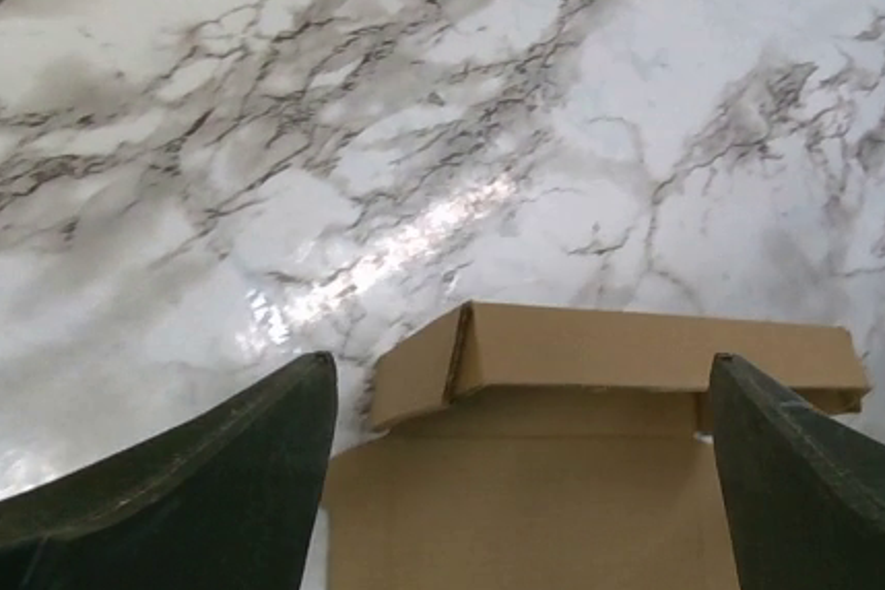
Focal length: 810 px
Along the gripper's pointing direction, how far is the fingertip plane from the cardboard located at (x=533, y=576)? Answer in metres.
0.016
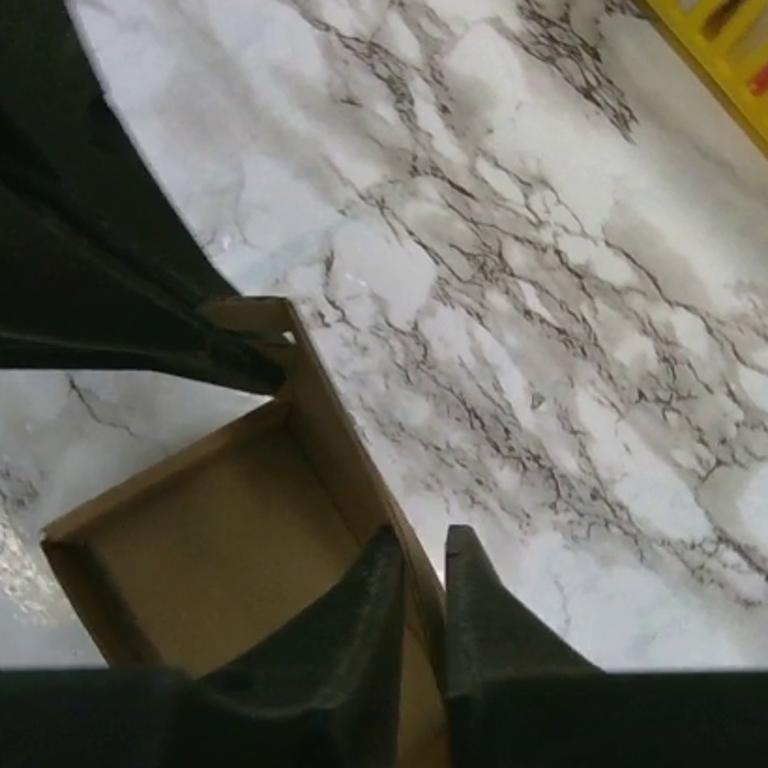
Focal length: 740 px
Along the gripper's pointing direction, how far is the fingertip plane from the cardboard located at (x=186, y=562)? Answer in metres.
0.043
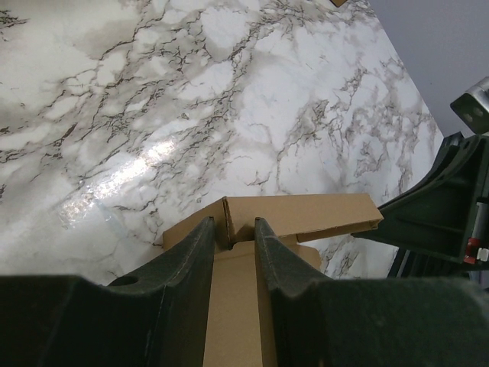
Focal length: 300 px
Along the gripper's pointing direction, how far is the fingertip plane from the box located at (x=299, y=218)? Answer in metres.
0.016
